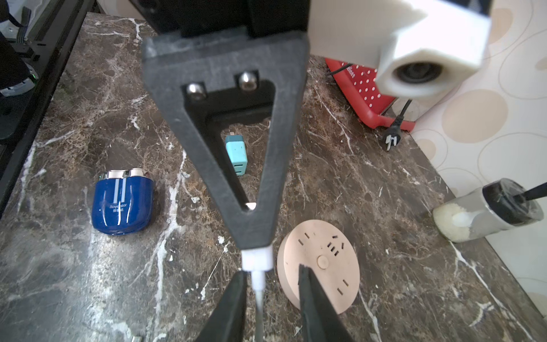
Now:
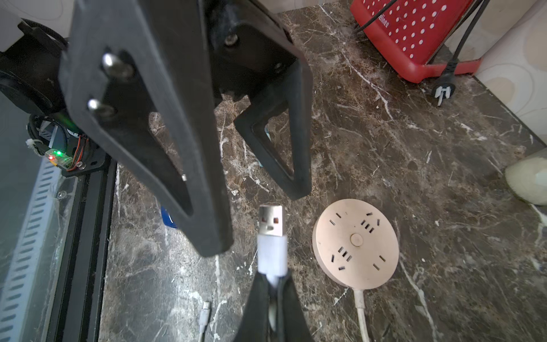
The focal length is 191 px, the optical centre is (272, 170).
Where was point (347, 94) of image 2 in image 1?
[317, 124]
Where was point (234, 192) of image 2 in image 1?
[195, 199]
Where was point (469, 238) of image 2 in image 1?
[411, 267]
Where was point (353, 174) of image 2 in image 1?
[319, 197]
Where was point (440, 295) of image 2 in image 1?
[390, 321]
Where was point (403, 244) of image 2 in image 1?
[360, 269]
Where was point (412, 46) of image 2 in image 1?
[372, 97]
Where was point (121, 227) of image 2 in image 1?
[17, 227]
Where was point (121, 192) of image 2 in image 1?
[31, 179]
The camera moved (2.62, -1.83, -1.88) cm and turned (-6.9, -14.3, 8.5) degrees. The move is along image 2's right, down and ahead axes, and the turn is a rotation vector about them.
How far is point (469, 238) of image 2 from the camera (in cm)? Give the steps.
Match in image 1: (411, 267)
Lens distortion: small
Corrected for the turn = (411, 267) rotated by (6.9, 14.3, -8.5) degrees = (506, 232)
Disparity in x = 506 - 469 = 37 px
Pixels from centre = 506 - 272 = 234 px
Depth = (focal length · move right - pixels from centre · move ahead) / disparity = (191 · 2.62 - 234 · (-1.88)) / 37 = (500.42 - (-439.92)) / 37 = 940.34 / 37 = 25.4 cm
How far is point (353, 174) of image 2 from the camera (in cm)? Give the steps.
Match in image 1: (319, 197)
Lens distortion: small
Corrected for the turn = (319, 197) rotated by (6.9, 14.3, -8.5) degrees = (376, 164)
Disparity in x = 376 - 353 = 23 px
Pixels from centre = 376 - 272 = 104 px
Depth = (focal length · move right - pixels from centre · move ahead) / disparity = (191 · 2.62 - 104 · (-1.88)) / 23 = (500.42 - (-195.52)) / 23 = 695.94 / 23 = 30.3 cm
